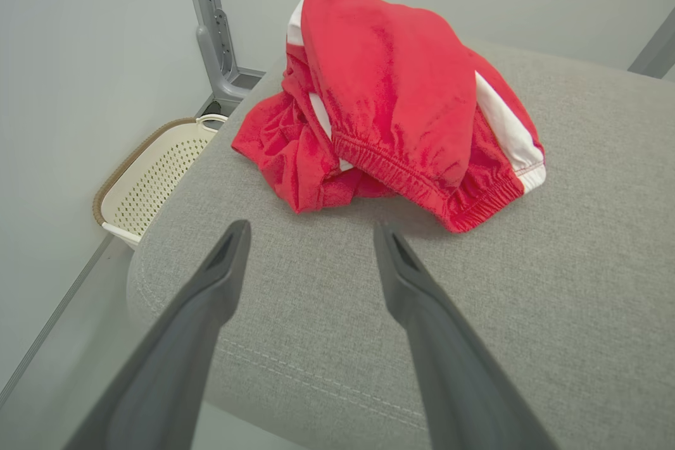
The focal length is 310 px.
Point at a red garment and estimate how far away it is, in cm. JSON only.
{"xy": [396, 110], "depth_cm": 19.4}
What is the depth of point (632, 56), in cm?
58.9
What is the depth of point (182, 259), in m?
0.250
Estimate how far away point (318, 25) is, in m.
0.215
